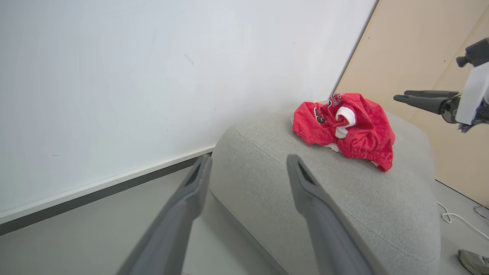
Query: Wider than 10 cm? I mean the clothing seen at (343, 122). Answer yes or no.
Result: Yes.
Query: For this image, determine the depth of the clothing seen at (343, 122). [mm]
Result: It's 429 mm away.
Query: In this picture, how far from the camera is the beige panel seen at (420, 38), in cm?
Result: About 111.2 cm.
